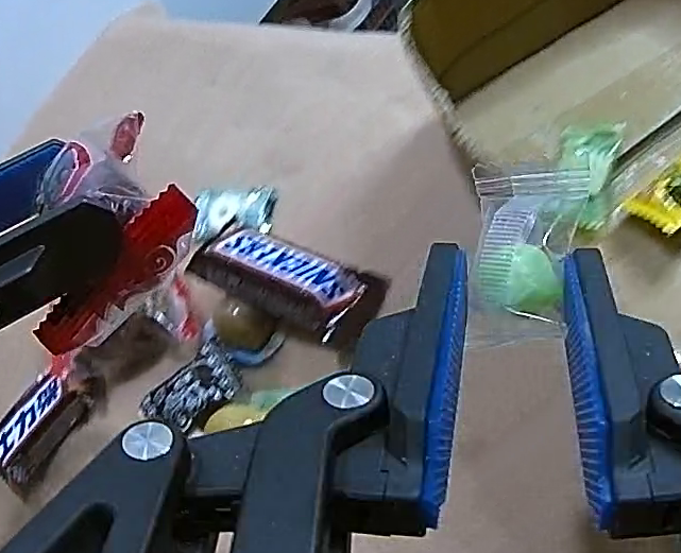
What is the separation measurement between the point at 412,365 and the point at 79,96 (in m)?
0.436

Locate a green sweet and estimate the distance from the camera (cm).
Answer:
(516, 269), 11.5 cm

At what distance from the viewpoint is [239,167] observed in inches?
13.23

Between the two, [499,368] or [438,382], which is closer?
[438,382]

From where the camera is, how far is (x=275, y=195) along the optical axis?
31.3 centimetres

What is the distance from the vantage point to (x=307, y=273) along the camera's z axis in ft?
0.841

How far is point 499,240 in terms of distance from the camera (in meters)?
0.120

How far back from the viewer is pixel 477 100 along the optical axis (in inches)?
11.14

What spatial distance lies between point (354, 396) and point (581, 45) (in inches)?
9.72

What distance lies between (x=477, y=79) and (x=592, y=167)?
77 mm

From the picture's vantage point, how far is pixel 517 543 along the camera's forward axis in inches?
7.81

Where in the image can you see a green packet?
(589, 158)

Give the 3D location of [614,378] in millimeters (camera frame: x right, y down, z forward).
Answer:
(37, 16, 86)

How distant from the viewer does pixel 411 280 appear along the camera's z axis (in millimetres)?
262

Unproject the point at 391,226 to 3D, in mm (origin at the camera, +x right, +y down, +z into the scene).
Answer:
(22, -21, 279)

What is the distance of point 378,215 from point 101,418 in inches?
6.52

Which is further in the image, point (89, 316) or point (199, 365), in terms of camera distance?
point (199, 365)

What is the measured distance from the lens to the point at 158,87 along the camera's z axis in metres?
0.408

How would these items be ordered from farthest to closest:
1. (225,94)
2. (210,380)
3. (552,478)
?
(225,94), (210,380), (552,478)
